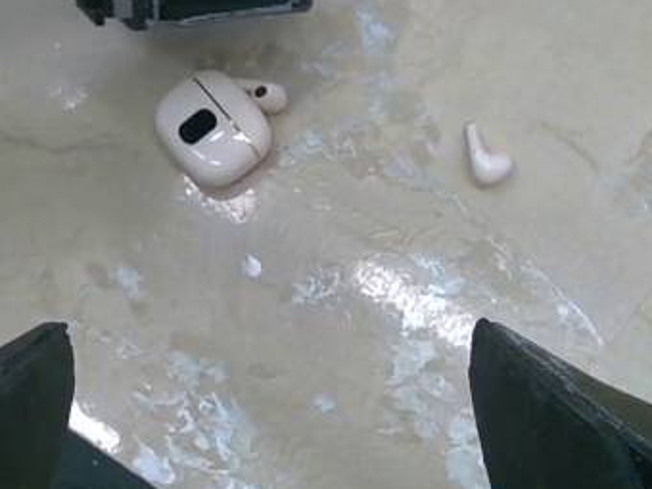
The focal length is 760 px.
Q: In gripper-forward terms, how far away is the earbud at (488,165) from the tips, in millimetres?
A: 165 millimetres.
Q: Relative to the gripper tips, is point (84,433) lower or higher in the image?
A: Lower.
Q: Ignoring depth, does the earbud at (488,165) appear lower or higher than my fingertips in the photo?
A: Higher.
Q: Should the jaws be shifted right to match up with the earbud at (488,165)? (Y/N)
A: Y.
